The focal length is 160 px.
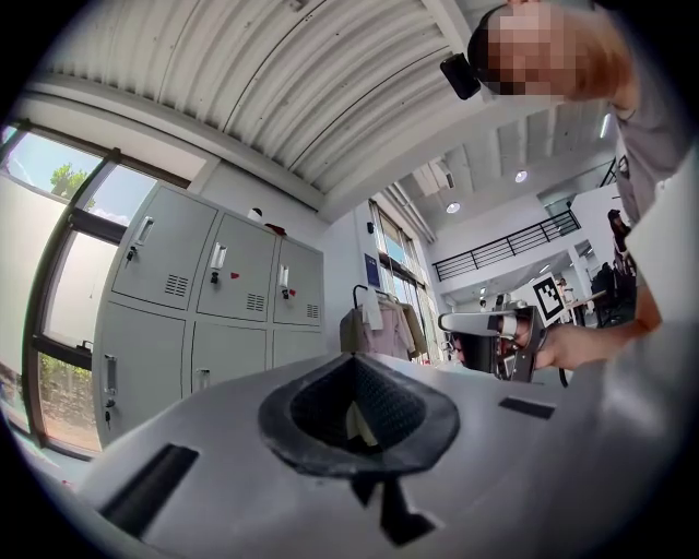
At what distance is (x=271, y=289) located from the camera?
0.663m

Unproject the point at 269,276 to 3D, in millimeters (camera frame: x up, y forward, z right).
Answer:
(5, 672, -356)

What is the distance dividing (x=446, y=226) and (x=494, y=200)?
187.5 centimetres

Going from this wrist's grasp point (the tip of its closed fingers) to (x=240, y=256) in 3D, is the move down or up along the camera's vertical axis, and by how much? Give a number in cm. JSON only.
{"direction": "up", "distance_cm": 14.2}

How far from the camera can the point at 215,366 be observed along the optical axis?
408mm

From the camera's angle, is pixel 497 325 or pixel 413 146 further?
pixel 413 146

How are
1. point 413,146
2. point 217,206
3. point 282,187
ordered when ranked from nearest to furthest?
point 217,206
point 413,146
point 282,187

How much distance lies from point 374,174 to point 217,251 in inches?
53.73

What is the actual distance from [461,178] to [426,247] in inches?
95.93

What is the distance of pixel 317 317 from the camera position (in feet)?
2.660

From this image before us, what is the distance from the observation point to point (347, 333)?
1.208 m

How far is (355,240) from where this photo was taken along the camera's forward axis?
2.113 meters

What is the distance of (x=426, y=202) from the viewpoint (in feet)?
15.724

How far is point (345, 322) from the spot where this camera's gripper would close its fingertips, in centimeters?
118.2

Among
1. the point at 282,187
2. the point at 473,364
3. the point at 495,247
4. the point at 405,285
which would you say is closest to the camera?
the point at 473,364

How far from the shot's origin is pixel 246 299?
22.26 inches

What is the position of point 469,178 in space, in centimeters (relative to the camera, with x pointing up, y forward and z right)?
(303.4, 394.0, 358.2)

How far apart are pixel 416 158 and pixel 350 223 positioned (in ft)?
3.856

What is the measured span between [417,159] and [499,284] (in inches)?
215.14

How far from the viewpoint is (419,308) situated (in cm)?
370.6

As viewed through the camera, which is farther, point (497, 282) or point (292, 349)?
point (497, 282)

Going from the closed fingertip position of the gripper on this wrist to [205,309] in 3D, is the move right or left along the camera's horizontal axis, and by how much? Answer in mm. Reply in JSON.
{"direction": "left", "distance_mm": 492}

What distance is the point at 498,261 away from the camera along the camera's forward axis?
12.516 feet

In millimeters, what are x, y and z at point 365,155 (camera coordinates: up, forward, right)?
(1189, 1382, 135)

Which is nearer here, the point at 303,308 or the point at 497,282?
the point at 303,308

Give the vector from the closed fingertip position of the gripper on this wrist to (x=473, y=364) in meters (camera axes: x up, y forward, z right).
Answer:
(-0.085, 0.101, 0.187)

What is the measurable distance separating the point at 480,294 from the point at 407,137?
5.819 meters
